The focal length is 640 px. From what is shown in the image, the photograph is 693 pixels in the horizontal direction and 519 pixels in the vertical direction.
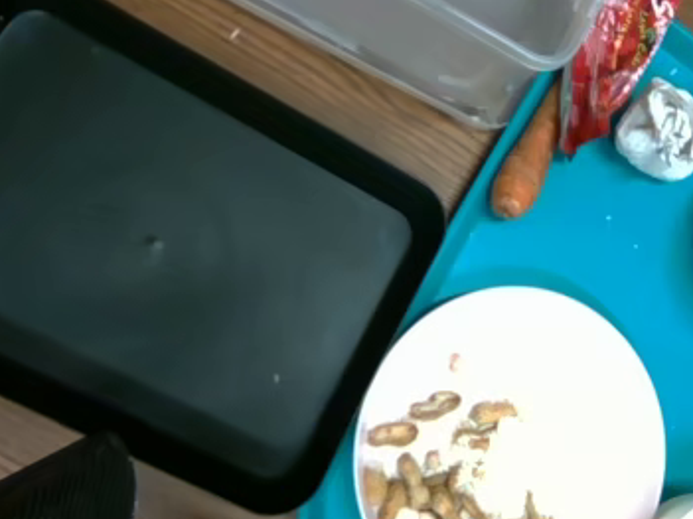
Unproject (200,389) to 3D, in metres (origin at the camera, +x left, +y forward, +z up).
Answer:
(0.075, 0.356, -0.069)

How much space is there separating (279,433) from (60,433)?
0.108 metres

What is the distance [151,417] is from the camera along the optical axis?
1.154ft

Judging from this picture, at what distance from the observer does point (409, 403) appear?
14.30 inches

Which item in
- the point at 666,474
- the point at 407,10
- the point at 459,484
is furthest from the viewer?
the point at 666,474

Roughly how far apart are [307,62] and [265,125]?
0.050 metres

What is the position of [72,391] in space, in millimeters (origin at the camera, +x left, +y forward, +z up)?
(137, 349, -67)

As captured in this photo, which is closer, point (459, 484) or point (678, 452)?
point (459, 484)

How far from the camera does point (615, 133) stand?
386mm

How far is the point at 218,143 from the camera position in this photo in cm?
37.2

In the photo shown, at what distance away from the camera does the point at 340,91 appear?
38.8 cm

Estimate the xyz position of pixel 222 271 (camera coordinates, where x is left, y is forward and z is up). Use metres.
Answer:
(0.066, 0.365, -0.006)

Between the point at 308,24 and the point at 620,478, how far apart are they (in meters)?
0.328

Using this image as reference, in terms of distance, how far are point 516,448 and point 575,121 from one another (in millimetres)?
198

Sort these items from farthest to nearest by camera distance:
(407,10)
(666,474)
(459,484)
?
(666,474) > (459,484) > (407,10)

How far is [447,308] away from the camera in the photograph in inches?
14.20

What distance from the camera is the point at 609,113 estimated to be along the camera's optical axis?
372mm

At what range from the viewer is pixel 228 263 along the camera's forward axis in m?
0.365

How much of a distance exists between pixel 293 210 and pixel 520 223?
0.138m

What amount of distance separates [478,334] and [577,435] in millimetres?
86

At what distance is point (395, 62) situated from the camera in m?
0.384

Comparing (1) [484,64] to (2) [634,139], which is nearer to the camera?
(1) [484,64]
